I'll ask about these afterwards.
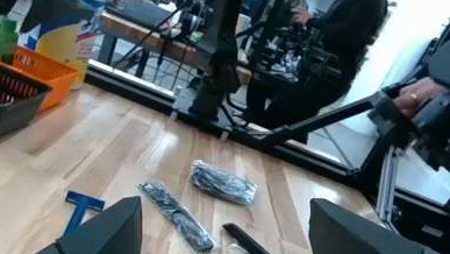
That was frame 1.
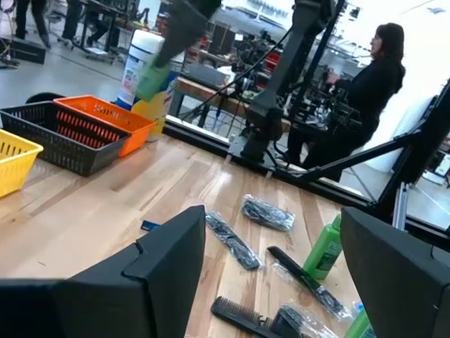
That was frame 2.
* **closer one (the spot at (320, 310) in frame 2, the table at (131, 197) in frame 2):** the spot at (320, 310) in frame 2
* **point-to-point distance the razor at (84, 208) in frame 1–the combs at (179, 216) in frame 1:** 11 centimeters
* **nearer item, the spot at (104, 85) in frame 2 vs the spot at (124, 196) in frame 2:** the spot at (124, 196) in frame 2
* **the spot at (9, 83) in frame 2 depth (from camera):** 292 centimeters
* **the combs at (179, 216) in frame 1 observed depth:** 43 centimeters
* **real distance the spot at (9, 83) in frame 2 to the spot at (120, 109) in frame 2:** 297 centimeters
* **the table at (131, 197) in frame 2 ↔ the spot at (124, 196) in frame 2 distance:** 1 centimeter
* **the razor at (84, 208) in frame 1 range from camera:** 36 centimeters
